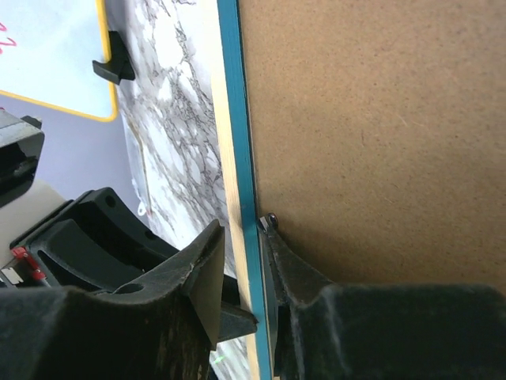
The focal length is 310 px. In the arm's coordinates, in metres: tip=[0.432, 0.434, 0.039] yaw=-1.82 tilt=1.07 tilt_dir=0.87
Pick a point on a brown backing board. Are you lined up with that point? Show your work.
Brown backing board: pixel (376, 98)
Spot straight below the gripper: (256, 228)
Offset right in the image ≈ 0.056 m
Offset up in the image ≈ 0.070 m
Image right, in the arm's axes = (cos(yaw), sin(yaw)) = (cos(-1.82), sin(-1.82)) = (-0.247, -0.969)
Image up, in the arm's axes = (-sin(yaw), cos(yaw)) = (0.969, -0.247)
Move = offset right * image right + offset up * image up = 0.056 * (-0.247, -0.969) + 0.070 * (0.969, -0.247) = (0.054, -0.072) m
Goal = tip + move = (0.432, 0.434) + (0.054, -0.072) = (0.486, 0.362) m
Length of the move = sqrt(0.054^2 + (-0.072)^2) = 0.090 m
Lined up (within 0.02 m)? 0.090 >= 0.02, so no
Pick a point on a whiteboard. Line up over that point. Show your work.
Whiteboard: pixel (51, 39)
Spot straight below the gripper: (256, 228)
Offset right in the image ≈ -0.282 m
Offset up in the image ≈ 0.086 m
Image right, in the arm's axes = (cos(yaw), sin(yaw)) = (cos(-1.82), sin(-1.82)) = (-0.247, -0.969)
Image up, in the arm's axes = (-sin(yaw), cos(yaw)) = (0.969, -0.247)
Move = offset right * image right + offset up * image up = -0.282 * (-0.247, -0.969) + 0.086 * (0.969, -0.247) = (0.153, 0.252) m
Goal = tip + move = (0.432, 0.434) + (0.153, 0.252) = (0.585, 0.686) m
Length of the move = sqrt(0.153^2 + 0.252^2) = 0.295 m
Lined up before moving (within 0.02 m)? 0.295 >= 0.02, so no
